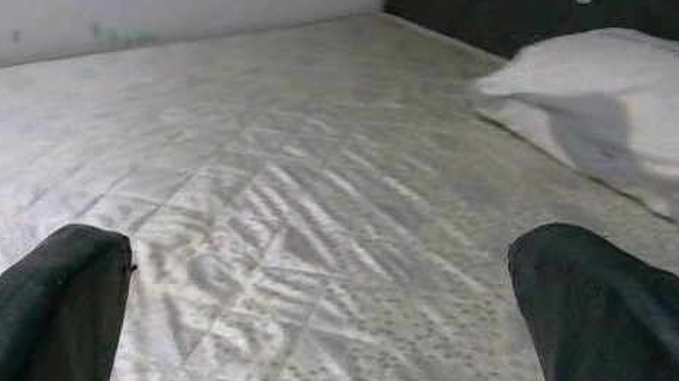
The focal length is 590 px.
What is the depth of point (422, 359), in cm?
60.2
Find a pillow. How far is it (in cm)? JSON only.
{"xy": [637, 109], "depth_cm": 84.1}
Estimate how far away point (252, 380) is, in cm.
58.4
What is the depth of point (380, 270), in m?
0.725
